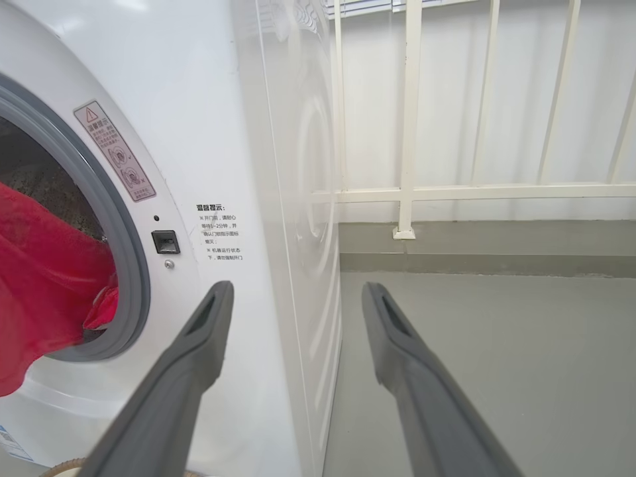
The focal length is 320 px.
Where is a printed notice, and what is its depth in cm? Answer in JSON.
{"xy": [221, 236], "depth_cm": 24.9}
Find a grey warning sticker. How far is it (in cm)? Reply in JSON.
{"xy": [91, 116], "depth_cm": 24.8}
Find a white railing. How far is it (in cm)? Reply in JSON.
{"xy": [527, 193], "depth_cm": 103.2}
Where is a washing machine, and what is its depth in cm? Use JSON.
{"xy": [138, 108], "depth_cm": 21.7}
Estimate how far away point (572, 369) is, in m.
0.68
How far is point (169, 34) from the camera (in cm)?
19.1
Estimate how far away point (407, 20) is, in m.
0.90
